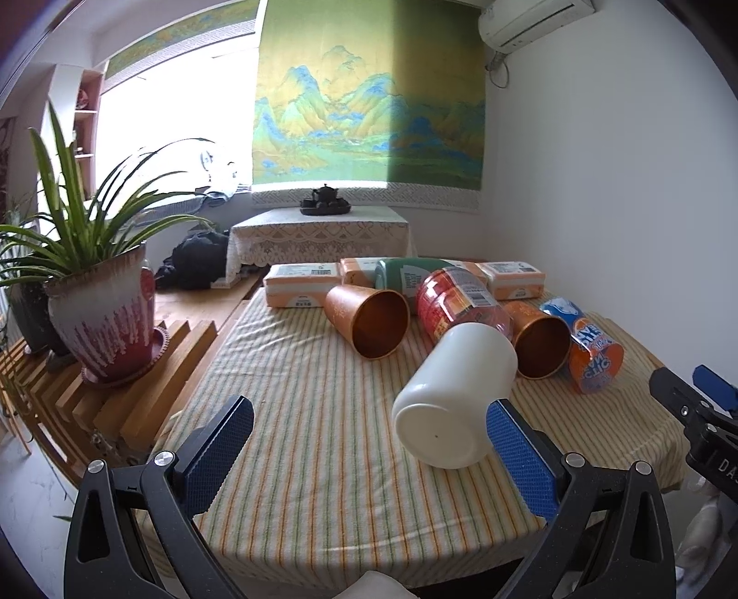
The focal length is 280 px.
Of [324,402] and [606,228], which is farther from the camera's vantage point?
[606,228]

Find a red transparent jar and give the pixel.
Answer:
[457,302]

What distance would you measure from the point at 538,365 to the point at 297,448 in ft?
0.857

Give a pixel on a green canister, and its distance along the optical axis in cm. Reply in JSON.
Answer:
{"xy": [406, 274], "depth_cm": 34.8}

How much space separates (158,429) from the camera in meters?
0.221

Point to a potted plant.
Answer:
(98, 318)

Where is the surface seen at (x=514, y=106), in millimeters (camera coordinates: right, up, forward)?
(894, 1286, 1226)

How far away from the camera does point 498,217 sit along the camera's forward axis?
1675mm

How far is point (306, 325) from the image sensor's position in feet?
1.176

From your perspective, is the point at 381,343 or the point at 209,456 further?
the point at 381,343

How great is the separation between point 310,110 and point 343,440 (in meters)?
1.866

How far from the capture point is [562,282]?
3.616 ft

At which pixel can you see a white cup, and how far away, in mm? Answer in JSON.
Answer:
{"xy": [455, 396], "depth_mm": 152}

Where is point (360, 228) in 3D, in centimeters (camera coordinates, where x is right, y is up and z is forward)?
(-3.9, 33.3, 106.5)

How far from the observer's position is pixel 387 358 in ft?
0.993

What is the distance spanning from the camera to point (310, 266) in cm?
43.2

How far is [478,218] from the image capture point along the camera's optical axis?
1798mm

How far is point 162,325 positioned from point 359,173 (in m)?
1.566

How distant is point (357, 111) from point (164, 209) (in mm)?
1533

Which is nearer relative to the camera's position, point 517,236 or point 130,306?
point 130,306

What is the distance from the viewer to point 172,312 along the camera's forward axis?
3.361 ft

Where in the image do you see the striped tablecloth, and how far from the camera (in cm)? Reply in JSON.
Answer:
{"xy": [299, 415], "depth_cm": 22.3}
